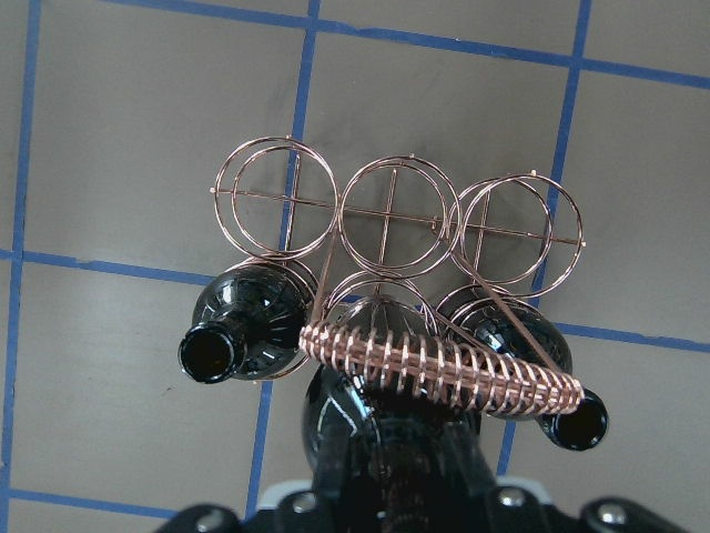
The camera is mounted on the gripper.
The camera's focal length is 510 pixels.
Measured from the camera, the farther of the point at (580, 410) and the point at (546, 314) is the point at (546, 314).
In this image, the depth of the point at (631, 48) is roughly 453 mm.
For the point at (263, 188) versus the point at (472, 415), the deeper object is the point at (263, 188).
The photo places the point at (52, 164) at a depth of 463 mm.
